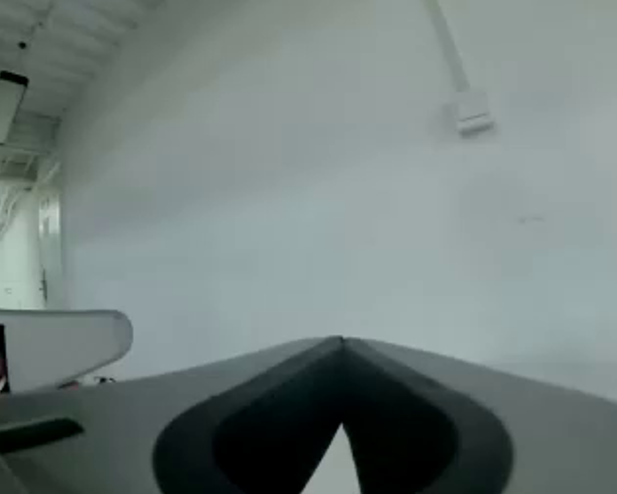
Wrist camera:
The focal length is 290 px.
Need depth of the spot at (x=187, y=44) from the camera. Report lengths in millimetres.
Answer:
1097 millimetres
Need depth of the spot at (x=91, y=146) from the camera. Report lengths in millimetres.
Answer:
1695 millimetres
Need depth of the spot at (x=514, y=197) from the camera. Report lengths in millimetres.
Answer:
541 millimetres
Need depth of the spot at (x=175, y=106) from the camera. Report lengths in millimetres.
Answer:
1146 millimetres
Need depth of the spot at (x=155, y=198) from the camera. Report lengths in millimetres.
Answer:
1246 millimetres
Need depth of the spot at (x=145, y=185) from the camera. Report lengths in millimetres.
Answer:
1291 millimetres
